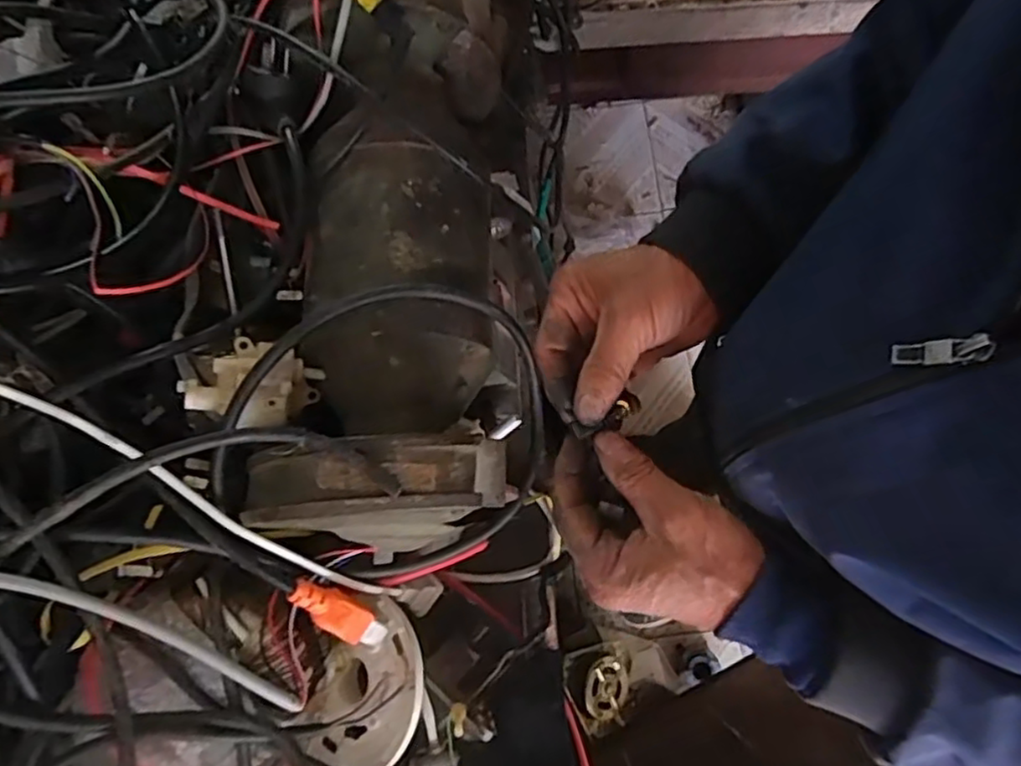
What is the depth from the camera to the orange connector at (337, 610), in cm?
40.6
